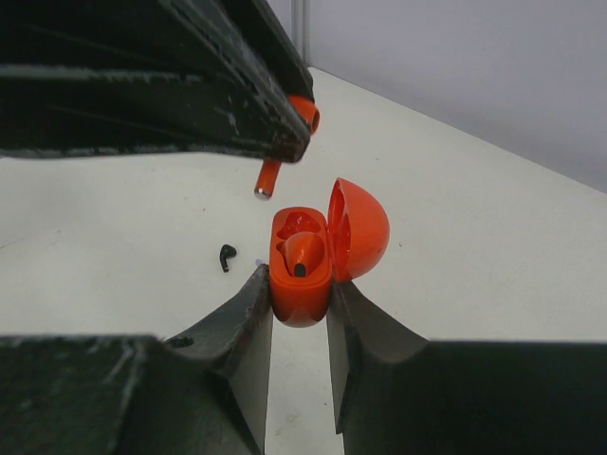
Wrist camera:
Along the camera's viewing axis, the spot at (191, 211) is 44.7 cm out.
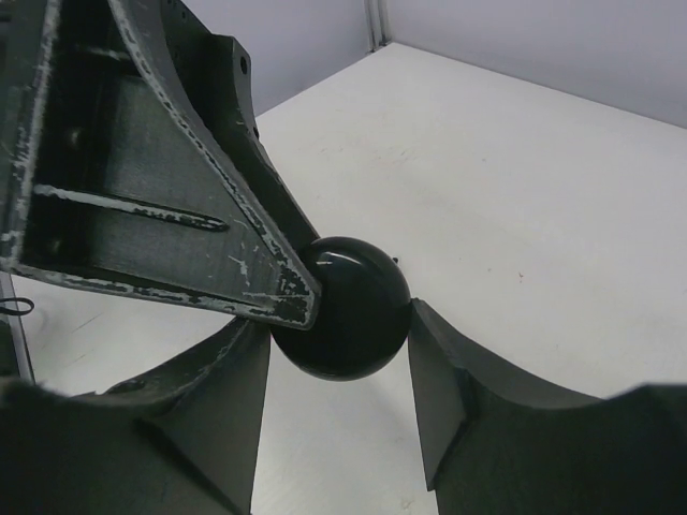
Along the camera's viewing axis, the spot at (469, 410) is 7.9 cm out.
